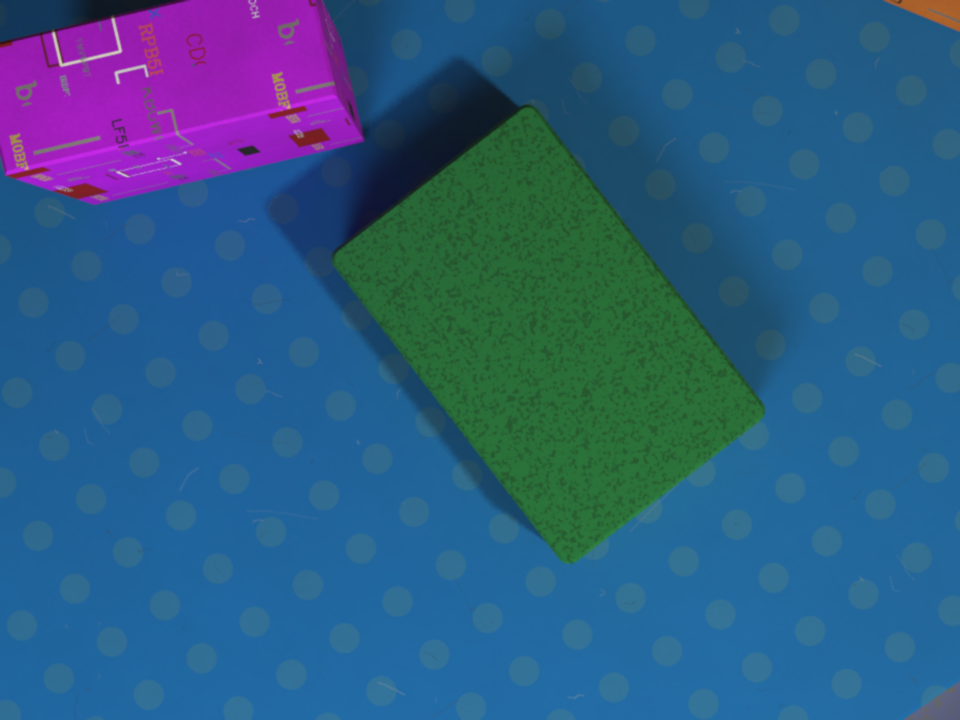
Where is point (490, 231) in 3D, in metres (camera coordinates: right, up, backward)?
(0.003, 0.034, -0.453)

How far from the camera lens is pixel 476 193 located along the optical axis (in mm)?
452

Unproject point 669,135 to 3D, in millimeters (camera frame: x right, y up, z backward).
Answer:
(53, 63, -478)

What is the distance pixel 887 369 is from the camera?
0.479 metres

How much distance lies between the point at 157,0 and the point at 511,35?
99mm

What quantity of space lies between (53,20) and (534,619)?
21.5 cm

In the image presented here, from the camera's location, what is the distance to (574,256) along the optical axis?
0.453m

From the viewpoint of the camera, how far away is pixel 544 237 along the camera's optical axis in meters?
0.453

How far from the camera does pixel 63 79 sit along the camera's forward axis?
15.22 inches

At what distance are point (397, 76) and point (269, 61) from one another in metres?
0.095

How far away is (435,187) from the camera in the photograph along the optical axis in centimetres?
45.2

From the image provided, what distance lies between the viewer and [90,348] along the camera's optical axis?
1.570 feet

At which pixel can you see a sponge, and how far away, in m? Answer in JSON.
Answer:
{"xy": [548, 334], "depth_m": 0.453}

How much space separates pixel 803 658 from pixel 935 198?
0.134 metres

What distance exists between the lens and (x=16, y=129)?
38.7cm
